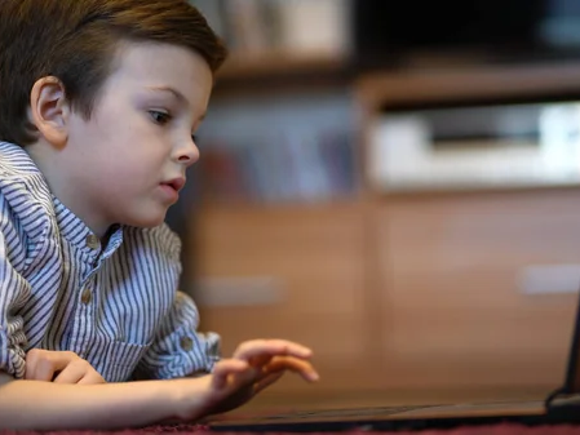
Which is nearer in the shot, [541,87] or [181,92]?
[181,92]

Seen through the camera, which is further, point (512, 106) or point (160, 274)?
point (512, 106)

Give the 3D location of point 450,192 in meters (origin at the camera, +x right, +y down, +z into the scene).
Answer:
(0.38, -0.06, 2.25)

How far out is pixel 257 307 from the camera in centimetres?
232

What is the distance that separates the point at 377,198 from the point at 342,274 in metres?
0.20

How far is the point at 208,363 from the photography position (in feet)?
3.10

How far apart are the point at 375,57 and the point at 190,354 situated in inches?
62.0

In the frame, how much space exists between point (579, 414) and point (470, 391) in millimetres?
1680

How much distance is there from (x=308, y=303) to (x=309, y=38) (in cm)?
70

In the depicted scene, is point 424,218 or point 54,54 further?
point 424,218

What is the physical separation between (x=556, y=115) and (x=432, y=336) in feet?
1.99

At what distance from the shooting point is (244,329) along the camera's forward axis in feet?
7.56

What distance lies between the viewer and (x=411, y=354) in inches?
88.7

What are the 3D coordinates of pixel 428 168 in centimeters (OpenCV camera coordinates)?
(34, -12, 234)

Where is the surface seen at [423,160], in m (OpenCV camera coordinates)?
(0.32, -0.14, 2.34)

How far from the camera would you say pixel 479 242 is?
224cm

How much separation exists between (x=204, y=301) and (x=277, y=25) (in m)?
0.75

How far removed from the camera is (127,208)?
2.70 feet

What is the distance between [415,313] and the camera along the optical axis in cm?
226

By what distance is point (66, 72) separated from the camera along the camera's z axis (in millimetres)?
812

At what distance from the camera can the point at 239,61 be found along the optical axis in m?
2.43
